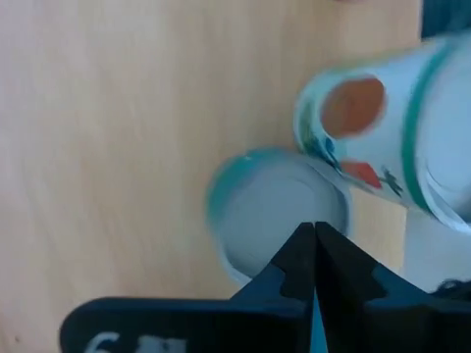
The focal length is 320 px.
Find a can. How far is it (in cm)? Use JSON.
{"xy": [432, 122], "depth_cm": 8.9}
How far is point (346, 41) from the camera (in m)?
0.160
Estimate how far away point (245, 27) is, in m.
0.142
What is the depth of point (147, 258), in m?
0.147
